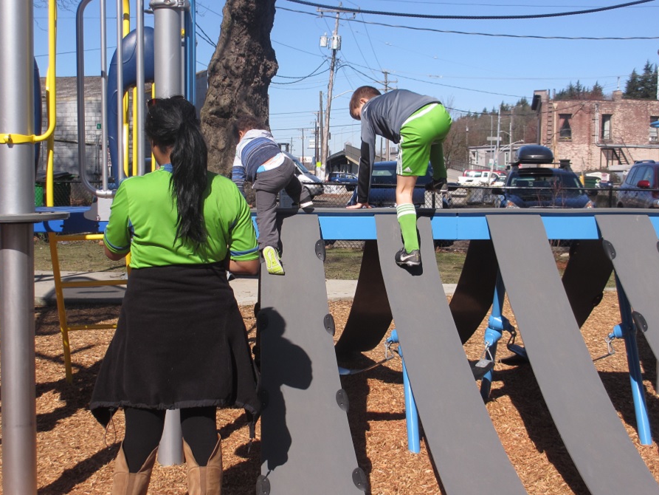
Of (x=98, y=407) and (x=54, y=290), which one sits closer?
(x=98, y=407)

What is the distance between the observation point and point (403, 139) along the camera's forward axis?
384cm

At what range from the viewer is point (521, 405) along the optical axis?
4.67 m

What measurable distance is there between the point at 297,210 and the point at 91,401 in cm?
178

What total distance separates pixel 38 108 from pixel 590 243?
12.1 ft

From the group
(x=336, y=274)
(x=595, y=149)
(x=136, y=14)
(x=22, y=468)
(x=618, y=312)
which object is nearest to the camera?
(x=22, y=468)

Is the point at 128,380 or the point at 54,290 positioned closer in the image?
the point at 128,380

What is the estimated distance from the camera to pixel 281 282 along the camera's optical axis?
3.55 m

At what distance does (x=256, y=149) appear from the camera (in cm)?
414

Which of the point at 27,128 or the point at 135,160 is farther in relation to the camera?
the point at 135,160

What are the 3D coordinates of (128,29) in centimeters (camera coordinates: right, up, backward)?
(-121, 132, -416)

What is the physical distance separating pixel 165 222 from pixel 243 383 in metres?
0.65

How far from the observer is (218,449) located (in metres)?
2.54

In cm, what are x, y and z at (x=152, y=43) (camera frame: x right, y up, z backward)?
(-100, 115, -389)

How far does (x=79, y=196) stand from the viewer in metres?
16.0

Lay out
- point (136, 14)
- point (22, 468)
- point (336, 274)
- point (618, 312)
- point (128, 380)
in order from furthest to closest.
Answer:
1. point (336, 274)
2. point (618, 312)
3. point (136, 14)
4. point (22, 468)
5. point (128, 380)

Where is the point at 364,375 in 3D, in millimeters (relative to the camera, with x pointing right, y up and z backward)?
(272, -983, -5286)

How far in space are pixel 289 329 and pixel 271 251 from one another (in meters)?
0.47

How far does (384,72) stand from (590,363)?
54119mm

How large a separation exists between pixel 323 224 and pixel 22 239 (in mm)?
1622

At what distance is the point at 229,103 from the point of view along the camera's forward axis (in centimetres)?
1290

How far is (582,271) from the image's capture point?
489cm

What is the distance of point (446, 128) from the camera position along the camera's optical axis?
3952 mm
